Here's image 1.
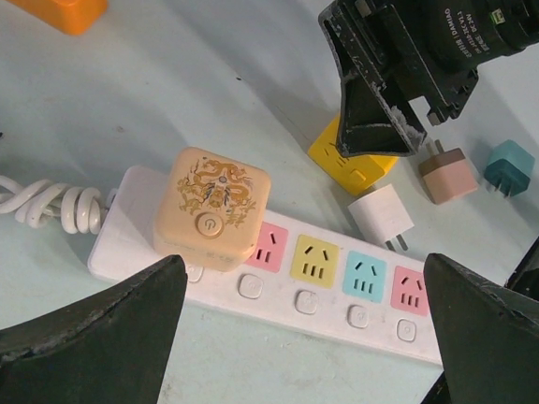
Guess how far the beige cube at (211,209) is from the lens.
222 mm
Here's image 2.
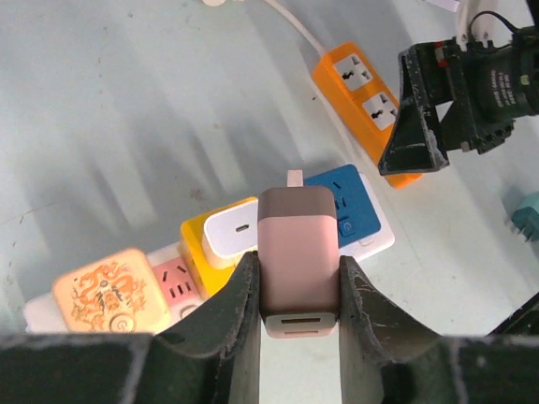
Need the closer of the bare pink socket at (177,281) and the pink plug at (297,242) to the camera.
the pink plug
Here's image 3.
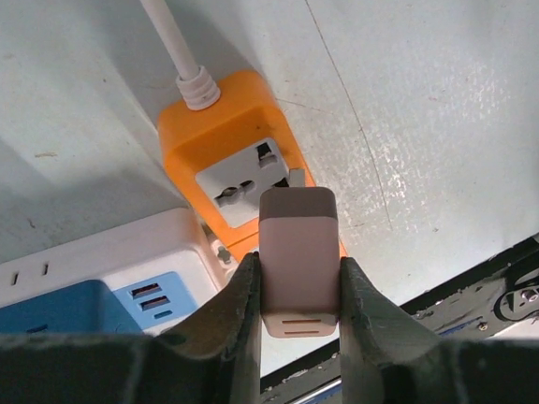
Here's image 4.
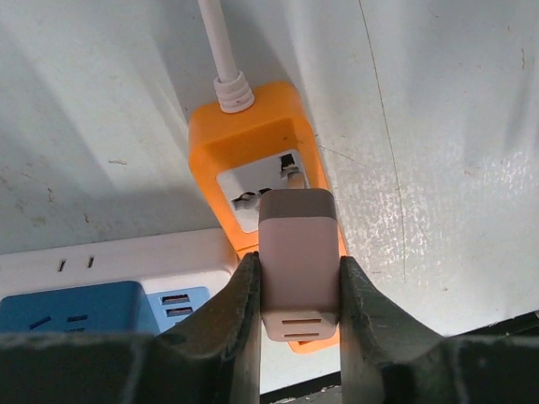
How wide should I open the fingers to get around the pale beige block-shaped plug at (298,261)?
25 mm
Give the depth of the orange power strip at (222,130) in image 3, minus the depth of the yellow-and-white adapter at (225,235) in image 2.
-90 mm
